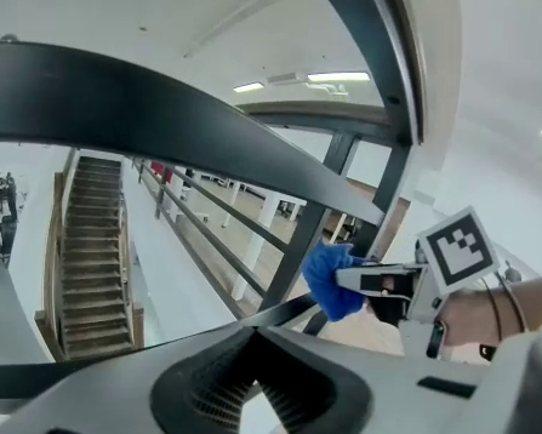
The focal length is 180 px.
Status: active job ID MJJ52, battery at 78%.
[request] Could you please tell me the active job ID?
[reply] MJJ52
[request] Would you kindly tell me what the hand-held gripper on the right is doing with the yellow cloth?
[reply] The cloth is actually blue, and the gripper is holding it against the dark railing.
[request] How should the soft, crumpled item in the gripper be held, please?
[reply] Pinch it firmly so it doesn't slip.
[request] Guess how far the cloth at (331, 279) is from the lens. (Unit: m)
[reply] About 0.26 m.
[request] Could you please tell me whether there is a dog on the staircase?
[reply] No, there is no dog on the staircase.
